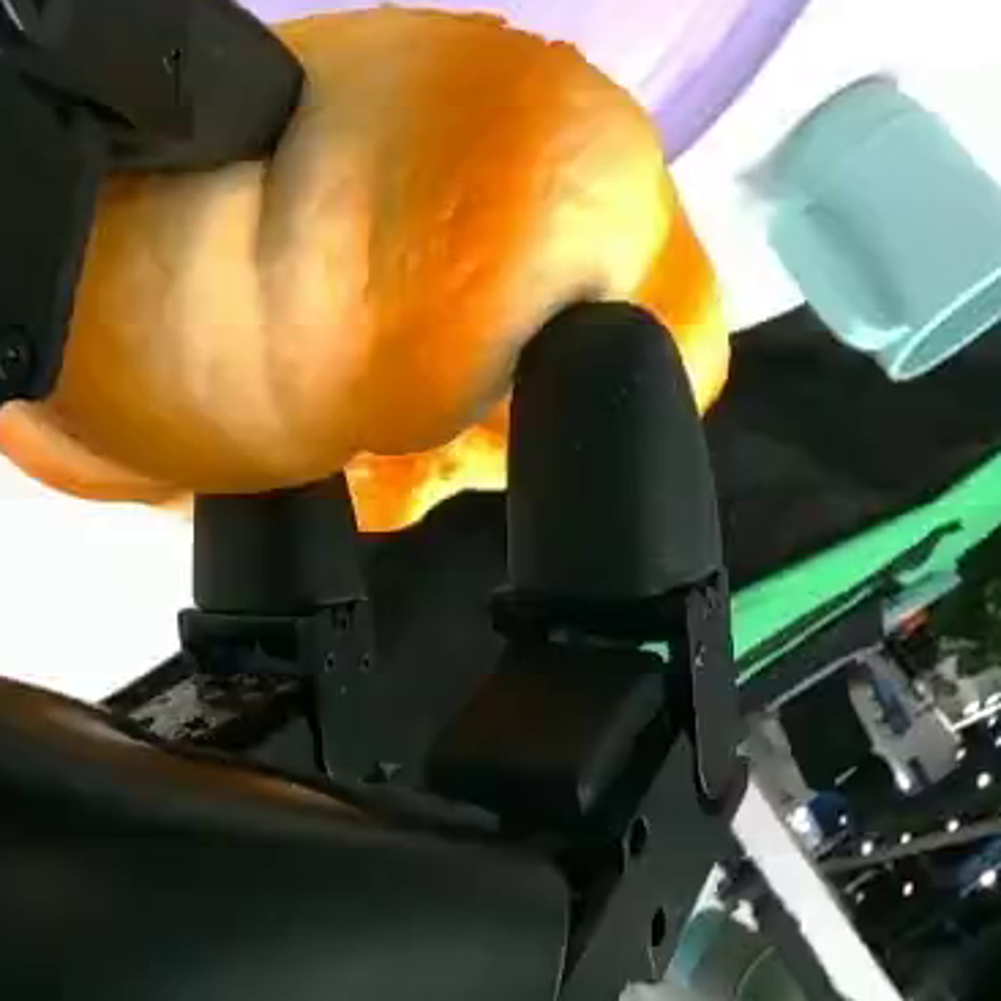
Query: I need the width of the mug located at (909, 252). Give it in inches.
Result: Around 3.1 in
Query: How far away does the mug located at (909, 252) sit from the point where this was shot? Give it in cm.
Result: Around 38.5 cm
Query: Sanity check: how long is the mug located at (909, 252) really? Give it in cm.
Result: Around 11.1 cm
